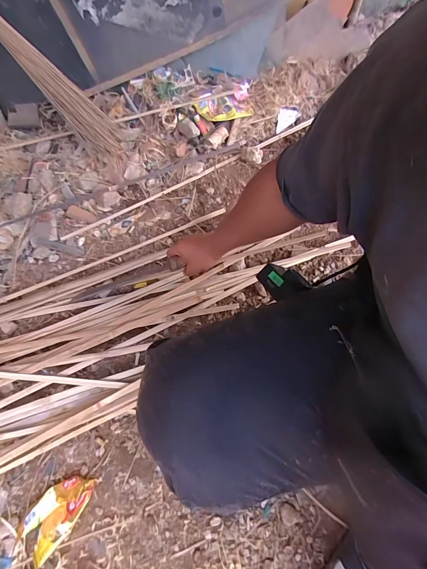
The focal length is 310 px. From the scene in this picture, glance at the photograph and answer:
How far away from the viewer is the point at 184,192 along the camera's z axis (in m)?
0.901

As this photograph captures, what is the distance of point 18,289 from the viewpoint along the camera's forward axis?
0.781 m

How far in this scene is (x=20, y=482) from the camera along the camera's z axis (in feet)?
2.076

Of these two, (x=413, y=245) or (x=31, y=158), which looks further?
(x=31, y=158)

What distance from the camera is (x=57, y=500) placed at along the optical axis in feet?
2.011

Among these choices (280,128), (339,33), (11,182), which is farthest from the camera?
(339,33)

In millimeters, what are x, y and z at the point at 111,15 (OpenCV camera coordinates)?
(-291, -755, 819)

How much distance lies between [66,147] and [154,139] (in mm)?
269

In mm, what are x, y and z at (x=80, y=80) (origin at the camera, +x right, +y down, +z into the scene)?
(-419, -639, 912)

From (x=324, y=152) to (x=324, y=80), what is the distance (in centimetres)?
94.4

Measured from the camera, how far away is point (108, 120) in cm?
90.7

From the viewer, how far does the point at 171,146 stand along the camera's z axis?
0.929 m

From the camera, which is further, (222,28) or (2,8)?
(222,28)

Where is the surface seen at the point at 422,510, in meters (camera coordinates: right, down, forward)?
(0.131, 0.143, 0.214)

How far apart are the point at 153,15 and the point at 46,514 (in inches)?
48.88

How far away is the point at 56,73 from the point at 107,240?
473mm

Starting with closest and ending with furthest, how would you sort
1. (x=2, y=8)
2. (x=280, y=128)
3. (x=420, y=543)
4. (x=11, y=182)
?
(x=420, y=543) < (x=2, y=8) < (x=11, y=182) < (x=280, y=128)

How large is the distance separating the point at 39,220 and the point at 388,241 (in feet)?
2.752

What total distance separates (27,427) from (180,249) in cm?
50.0

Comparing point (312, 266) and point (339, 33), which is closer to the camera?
point (312, 266)

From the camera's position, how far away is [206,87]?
99.1 cm

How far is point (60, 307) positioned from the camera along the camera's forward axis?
75.5cm

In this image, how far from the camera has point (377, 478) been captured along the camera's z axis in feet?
0.781
